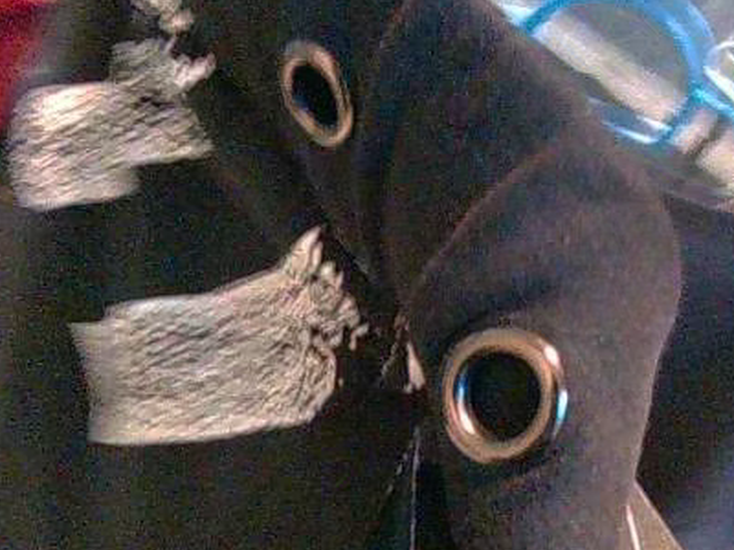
Along the viewing direction, how far away is the black garment at x=457, y=266 in millimeters? Answer in a sentence.
It's roughly 70 mm from the lens.
How far away does the point at x=503, y=506 sit from the point where this was shot in millimeters? Tell me briefly.
Roughly 63 mm from the viewpoint.
Can you estimate how far the point at x=503, y=506 is from the black garment at x=457, y=266 in millimeters? Answer in a sentence.
That's roughly 22 mm.
Estimate the distance that separates the point at x=501, y=409 and the point at x=441, y=319. I need it in millimeters. Tell me briefly.
Somewhere around 11 mm.
What's the camera's distance to the point at x=547, y=164 in millimeters? Tell me briefly.
About 68 mm from the camera.
